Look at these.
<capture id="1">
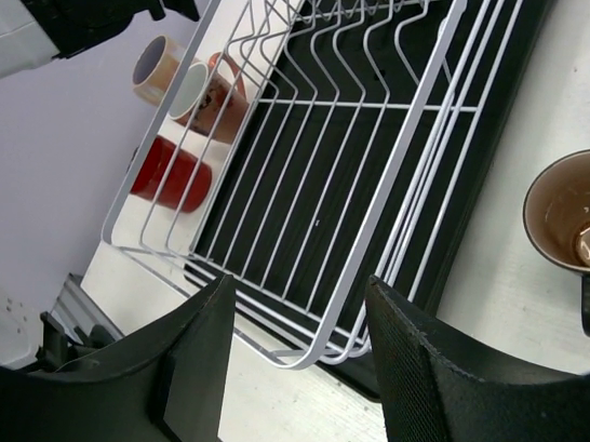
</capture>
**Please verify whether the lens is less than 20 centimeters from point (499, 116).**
No

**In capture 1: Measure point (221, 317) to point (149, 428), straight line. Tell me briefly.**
Best guess: 5.4 centimeters.

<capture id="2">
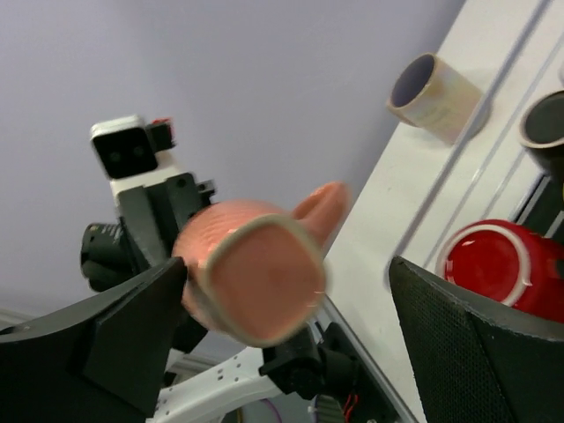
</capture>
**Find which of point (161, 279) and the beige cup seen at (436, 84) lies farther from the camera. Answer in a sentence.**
The beige cup seen at (436, 84) sits farther back.

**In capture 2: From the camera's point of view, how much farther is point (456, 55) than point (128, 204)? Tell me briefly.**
About 34.8 centimeters further away.

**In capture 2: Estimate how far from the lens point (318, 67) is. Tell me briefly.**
64.9 centimeters from the camera.

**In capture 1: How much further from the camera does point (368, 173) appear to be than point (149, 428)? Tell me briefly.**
29.8 centimeters farther.

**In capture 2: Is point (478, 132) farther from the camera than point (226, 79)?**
No

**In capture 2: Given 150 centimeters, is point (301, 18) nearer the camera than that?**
Yes

